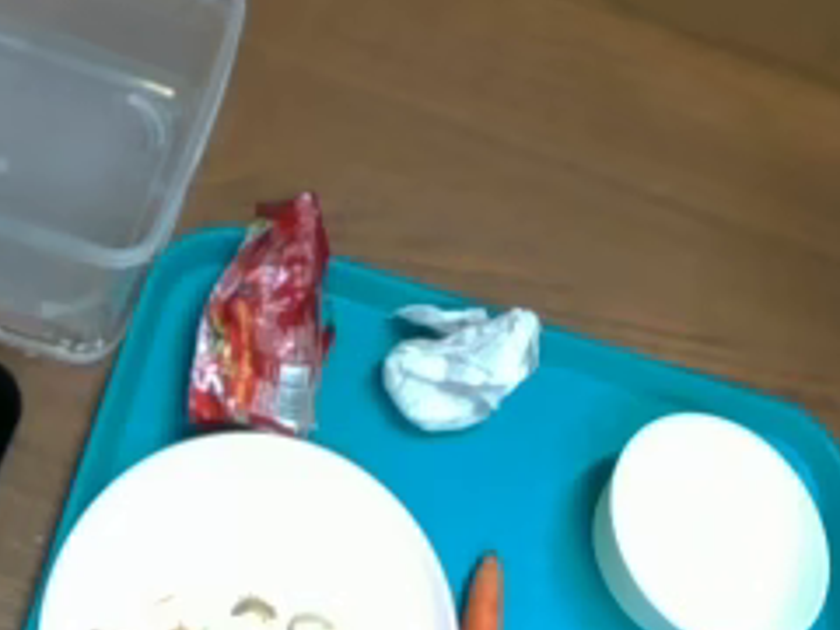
The side of the image the red wrapper must move toward to reach the small white cup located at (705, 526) is the right.
The vertical direction in the picture that takes the red wrapper to the small white cup is down.
